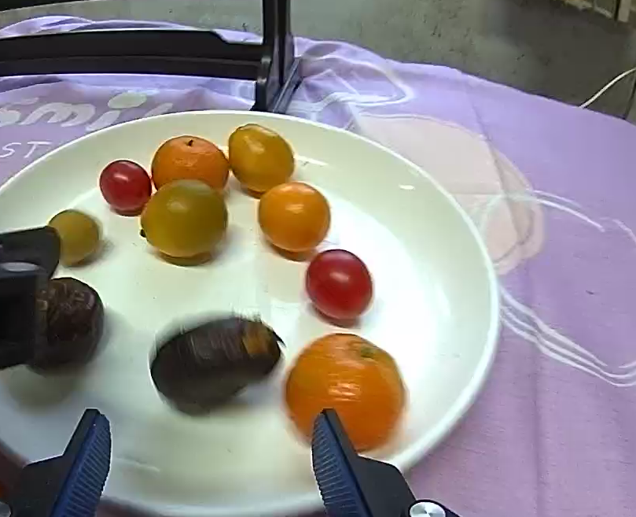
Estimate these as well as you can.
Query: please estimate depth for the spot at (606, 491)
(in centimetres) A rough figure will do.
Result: 17 centimetres
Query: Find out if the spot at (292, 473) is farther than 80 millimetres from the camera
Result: Yes
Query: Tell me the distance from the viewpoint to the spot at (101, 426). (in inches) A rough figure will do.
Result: 4 inches
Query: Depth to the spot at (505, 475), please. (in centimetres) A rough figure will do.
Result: 17 centimetres
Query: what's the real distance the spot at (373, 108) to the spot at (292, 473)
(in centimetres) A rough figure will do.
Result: 30 centimetres
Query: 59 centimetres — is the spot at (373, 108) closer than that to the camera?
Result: Yes
